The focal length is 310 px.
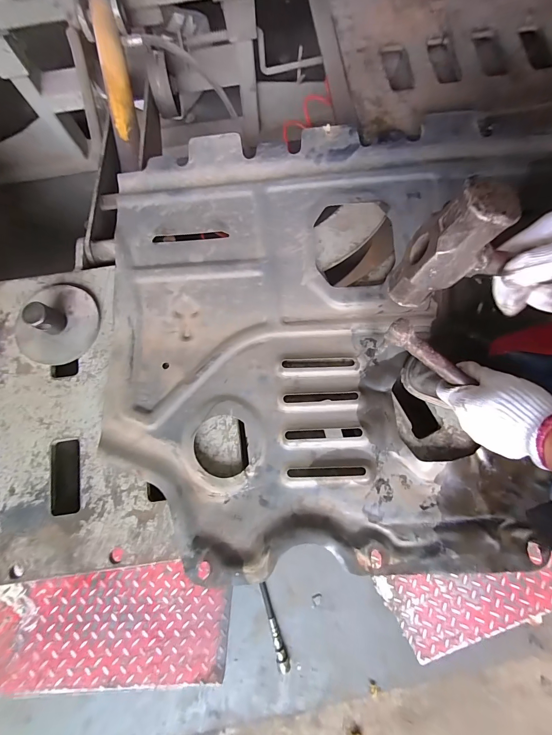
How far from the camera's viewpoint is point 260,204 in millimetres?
553

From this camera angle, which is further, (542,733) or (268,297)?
(542,733)

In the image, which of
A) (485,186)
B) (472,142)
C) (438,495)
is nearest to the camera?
(485,186)

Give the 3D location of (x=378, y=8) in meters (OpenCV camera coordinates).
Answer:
(0.224, -0.785, 0.687)

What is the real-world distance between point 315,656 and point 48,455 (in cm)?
93.8

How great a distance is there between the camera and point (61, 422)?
512 millimetres

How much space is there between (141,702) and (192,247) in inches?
49.56

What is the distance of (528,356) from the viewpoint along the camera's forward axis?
36.3 cm

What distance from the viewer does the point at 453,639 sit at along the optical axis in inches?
34.86

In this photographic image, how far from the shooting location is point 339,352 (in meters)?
0.52

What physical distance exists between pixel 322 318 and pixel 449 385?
217mm

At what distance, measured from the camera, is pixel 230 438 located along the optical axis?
0.50 metres

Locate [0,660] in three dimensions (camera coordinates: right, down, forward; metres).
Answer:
(-0.727, 0.775, 0.825)

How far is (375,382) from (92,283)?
1.710ft

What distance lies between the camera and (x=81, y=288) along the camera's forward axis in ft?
1.82

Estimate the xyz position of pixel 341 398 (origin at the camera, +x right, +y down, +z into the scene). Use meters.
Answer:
(0.102, 0.049, 0.492)

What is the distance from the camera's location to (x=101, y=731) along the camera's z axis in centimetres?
90.4

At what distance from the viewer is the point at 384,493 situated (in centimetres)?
46.6

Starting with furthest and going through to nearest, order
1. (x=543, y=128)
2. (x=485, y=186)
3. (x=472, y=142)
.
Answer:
(x=543, y=128) → (x=472, y=142) → (x=485, y=186)

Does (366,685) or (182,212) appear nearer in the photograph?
(182,212)

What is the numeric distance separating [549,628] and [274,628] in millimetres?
834

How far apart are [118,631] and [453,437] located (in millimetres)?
1029

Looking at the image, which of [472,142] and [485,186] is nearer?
[485,186]
